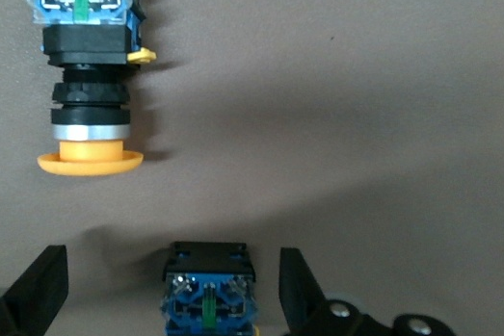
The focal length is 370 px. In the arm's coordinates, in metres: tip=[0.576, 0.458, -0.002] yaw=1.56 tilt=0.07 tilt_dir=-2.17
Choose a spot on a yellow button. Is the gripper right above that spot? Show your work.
Yellow button: pixel (207, 297)
Going straight down, the gripper lands at: (177, 256)
Error right in the image ≈ 0.014 m
Error up in the image ≈ -0.006 m
Image right, in the arm's axes = (cos(yaw), sin(yaw)) = (cos(1.56), sin(1.56)) = (0.011, 1.000)
Image up, in the arm's axes = (-sin(yaw), cos(yaw)) = (-1.000, 0.011)
Move = error right · image right + error up · image up = 0.014 · (0.011, 1.000) + (-0.006) · (-1.000, 0.011) = (0.006, 0.014) m
New position = tip + move = (0.576, 0.458) + (0.006, 0.014) = (0.582, 0.472) m
Length of the move = √(0.006² + 0.014²) = 0.015 m
Lined up (within 0.02 m)? 0.015 < 0.02, so yes
